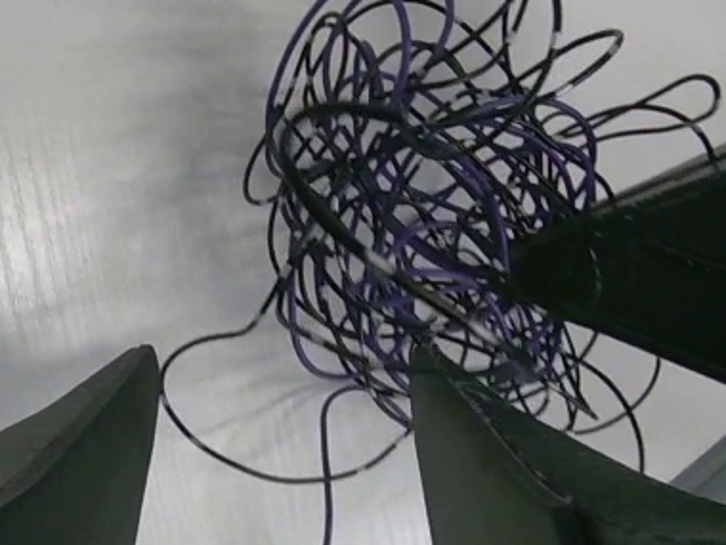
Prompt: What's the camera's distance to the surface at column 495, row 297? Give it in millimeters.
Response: Maybe 190 mm.

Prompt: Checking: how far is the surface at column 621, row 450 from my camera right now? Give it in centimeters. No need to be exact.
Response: Roughly 35 cm from the viewpoint.

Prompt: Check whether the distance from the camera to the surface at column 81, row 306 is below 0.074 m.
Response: no

